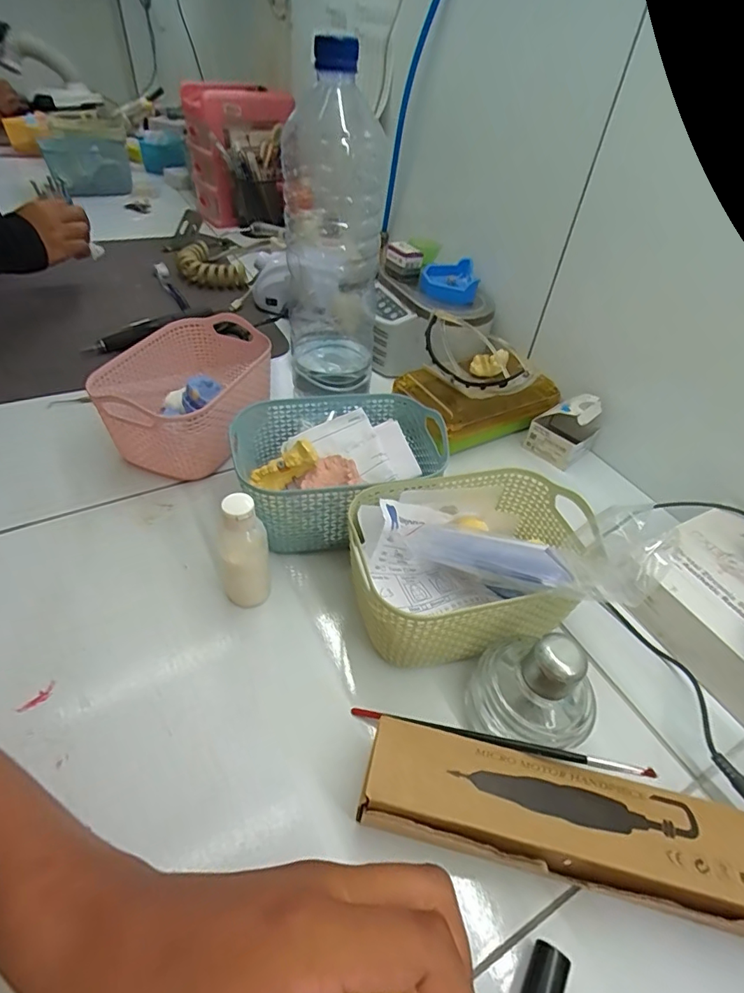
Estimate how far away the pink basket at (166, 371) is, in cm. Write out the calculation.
Opposite edges: (111, 441), (270, 341)
True size ≈ 19.1 cm
Apparent size = √((270 − 111)² + (441 − 341)²) = 188 px
Focal length ≈ 480 px
Depth = focal length × true size ÷ apparent size = 480 × 19.1 ÷ 188 = 48.8 cm
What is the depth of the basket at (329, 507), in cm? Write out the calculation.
Opposite edges: (231, 459), (448, 459)
True size ≈ 19.2 cm
Apparent size = 448 − 231 = 217 px
Depth = focal length × true size ÷ apparent size = 480 × 19.2 ÷ 217 = 42.5 cm
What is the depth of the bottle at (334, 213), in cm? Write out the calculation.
Opposite edges: (334, 34), (334, 394)
True size ≈ 34.1 cm
Apparent size = 394 − 34 = 360 px
Depth = focal length × true size ÷ apparent size = 480 × 34.1 ÷ 360 = 45.5 cm
